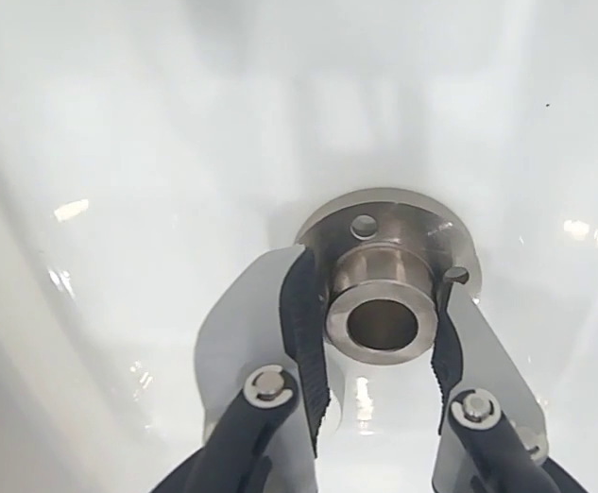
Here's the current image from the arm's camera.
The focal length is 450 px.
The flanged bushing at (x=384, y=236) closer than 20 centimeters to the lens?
Yes.
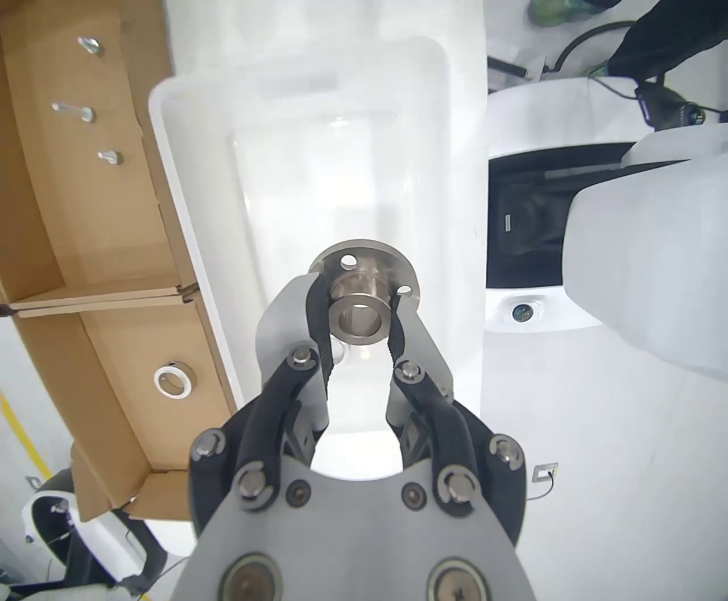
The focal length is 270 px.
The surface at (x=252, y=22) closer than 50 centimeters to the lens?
Yes.
